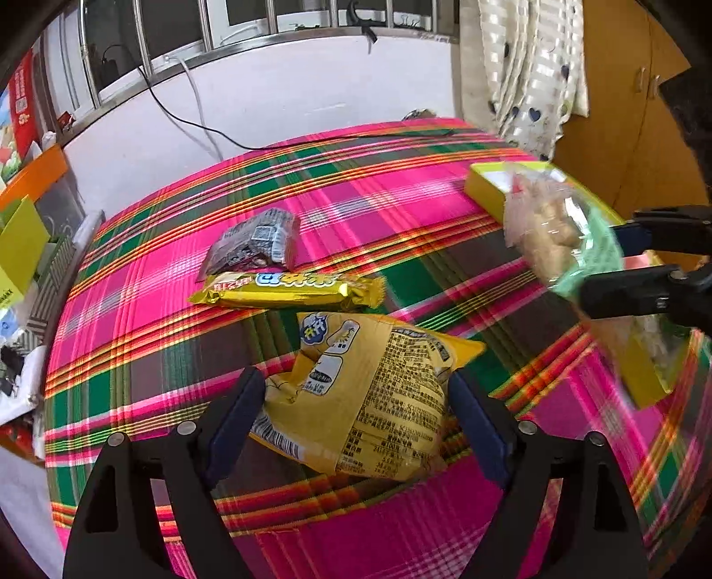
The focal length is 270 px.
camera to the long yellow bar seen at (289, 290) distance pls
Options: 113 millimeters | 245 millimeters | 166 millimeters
166 millimeters

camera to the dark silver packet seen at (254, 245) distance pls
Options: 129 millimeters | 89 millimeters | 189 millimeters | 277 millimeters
189 millimeters

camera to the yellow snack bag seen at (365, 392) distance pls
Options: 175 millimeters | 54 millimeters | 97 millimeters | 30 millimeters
97 millimeters

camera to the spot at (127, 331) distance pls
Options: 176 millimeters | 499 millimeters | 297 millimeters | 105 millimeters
176 millimeters

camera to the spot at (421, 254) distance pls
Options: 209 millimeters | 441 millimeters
209 millimeters

